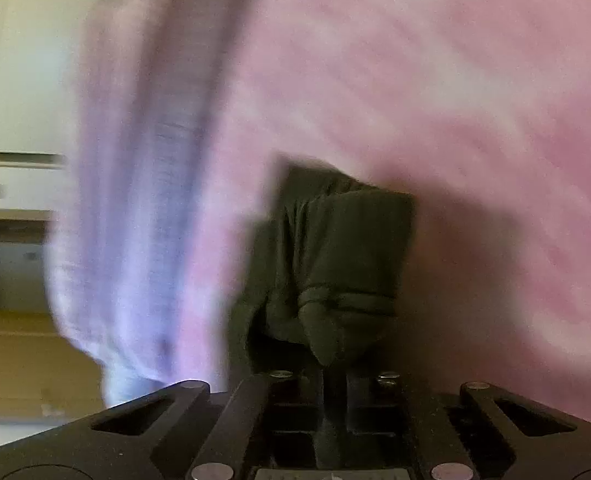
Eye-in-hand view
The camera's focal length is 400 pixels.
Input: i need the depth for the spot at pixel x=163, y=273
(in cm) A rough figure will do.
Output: 73 cm.
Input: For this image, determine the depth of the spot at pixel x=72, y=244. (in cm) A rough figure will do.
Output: 70 cm.
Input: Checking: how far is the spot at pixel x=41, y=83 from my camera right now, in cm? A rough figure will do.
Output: 167 cm.
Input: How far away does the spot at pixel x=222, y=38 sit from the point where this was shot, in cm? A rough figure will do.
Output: 55 cm.
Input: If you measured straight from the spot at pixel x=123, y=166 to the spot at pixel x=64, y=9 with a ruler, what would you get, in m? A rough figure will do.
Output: 1.56 m.
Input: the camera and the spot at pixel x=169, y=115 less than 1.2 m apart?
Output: Yes.
